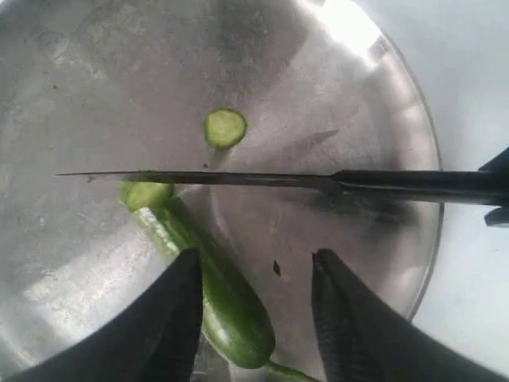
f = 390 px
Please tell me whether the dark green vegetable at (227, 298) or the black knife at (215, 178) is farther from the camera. The black knife
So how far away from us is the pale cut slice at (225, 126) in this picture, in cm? 21.0 centimetres
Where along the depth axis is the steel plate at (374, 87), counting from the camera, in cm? 22.9 centimetres
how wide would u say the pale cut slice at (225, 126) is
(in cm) 2.3 centimetres
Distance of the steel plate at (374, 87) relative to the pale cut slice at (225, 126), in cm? 9.1 centimetres
